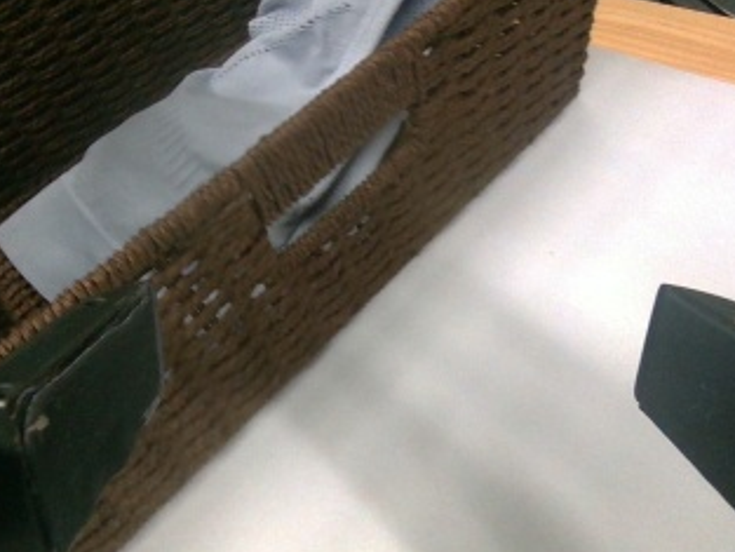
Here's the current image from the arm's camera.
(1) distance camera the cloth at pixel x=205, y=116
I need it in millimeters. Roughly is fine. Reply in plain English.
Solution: The depth of the cloth at pixel x=205, y=116 is 255 mm.
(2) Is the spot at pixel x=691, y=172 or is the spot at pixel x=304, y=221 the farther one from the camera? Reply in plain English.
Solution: Comparing the spot at pixel x=304, y=221 and the spot at pixel x=691, y=172, the more distant object is the spot at pixel x=691, y=172.
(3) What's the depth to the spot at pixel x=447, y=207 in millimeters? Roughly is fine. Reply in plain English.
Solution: Seen from the camera, the spot at pixel x=447, y=207 lies at a depth of 266 mm.
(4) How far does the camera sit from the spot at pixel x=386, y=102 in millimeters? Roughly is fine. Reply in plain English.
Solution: Measured from the camera, the spot at pixel x=386, y=102 is 190 mm away.
